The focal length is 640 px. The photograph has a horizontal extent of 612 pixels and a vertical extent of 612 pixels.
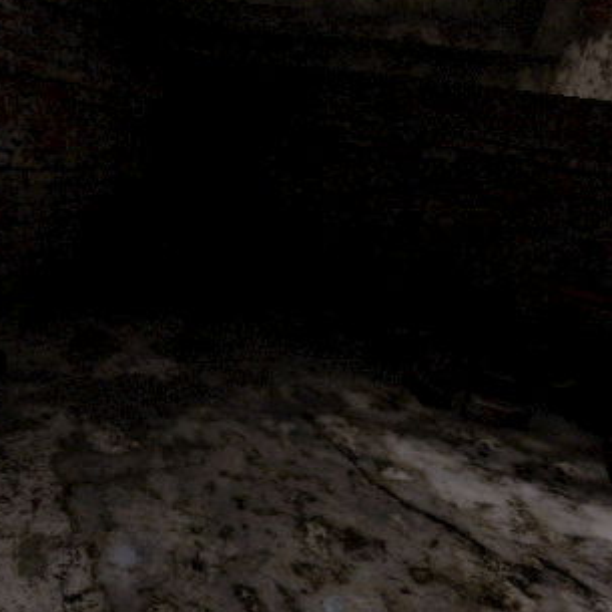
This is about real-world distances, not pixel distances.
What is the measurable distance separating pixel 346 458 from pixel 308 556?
65cm

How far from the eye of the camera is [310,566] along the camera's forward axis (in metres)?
1.79

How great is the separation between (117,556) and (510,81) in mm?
2847

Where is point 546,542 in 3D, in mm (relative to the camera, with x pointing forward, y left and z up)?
(2231, -740, -763)

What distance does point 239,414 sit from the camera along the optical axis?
2.60 m

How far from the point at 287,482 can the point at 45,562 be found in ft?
2.90

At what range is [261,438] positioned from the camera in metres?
2.45

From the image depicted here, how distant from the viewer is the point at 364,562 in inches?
73.7

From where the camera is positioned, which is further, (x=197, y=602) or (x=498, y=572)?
(x=498, y=572)

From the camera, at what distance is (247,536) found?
72.6 inches

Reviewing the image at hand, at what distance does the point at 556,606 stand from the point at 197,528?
1.01m

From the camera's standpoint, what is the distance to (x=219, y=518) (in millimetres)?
1891

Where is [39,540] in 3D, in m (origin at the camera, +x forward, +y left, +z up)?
(1.59, 0.71, -0.62)

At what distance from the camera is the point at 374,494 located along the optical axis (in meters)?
2.25

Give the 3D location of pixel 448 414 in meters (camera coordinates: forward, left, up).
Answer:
(3.12, -0.62, -0.50)

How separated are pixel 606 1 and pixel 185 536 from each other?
14.7 feet

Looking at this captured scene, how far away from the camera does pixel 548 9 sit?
2.88 m

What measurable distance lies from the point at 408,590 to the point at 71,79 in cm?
306

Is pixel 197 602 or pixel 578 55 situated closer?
pixel 197 602

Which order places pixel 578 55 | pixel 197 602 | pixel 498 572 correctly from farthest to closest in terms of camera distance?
pixel 578 55 → pixel 498 572 → pixel 197 602

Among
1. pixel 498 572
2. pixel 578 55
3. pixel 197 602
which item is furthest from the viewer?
pixel 578 55

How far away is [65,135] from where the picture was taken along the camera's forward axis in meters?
3.50
